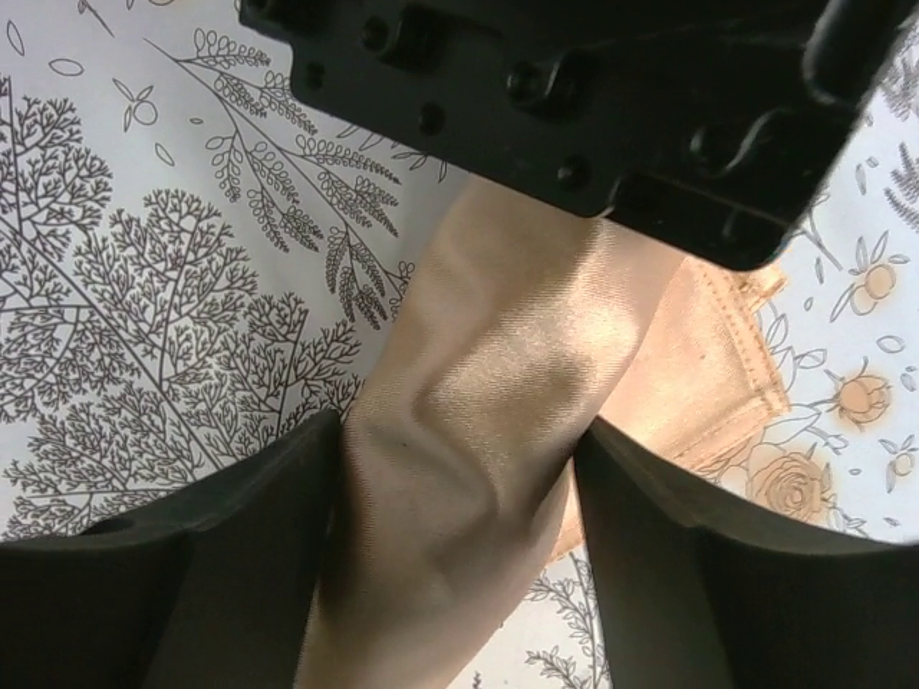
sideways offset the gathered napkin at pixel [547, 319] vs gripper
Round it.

0.02 m to the right

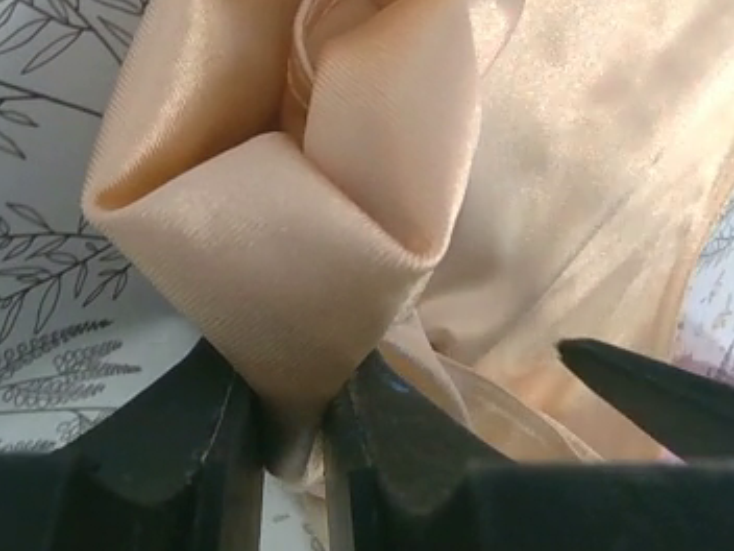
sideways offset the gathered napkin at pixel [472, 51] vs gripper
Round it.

0.03 m to the right

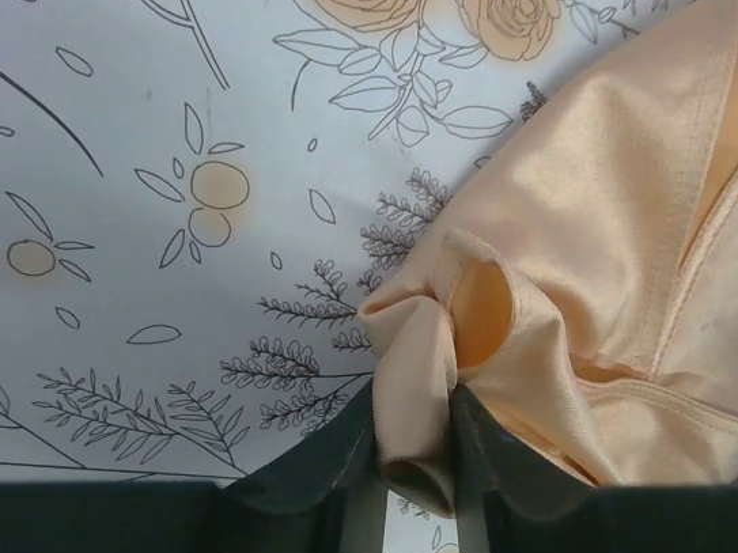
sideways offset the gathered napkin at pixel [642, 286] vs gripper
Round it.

0.07 m to the right

